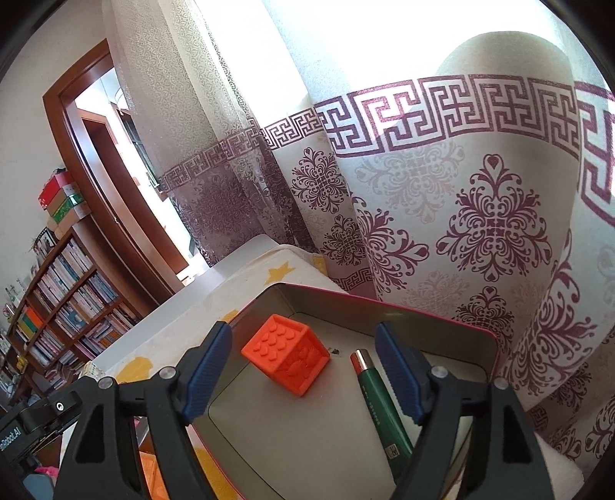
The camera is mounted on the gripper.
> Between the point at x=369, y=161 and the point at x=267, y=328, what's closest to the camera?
the point at x=369, y=161
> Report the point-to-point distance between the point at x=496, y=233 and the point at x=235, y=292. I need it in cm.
39.9 centimeters
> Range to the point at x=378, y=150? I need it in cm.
15.2 centimeters
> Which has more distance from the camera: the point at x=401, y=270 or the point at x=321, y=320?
the point at x=321, y=320
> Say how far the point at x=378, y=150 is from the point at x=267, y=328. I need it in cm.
18.6 centimeters
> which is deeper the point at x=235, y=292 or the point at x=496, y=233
the point at x=235, y=292
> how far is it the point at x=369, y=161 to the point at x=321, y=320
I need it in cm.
18.4 centimeters
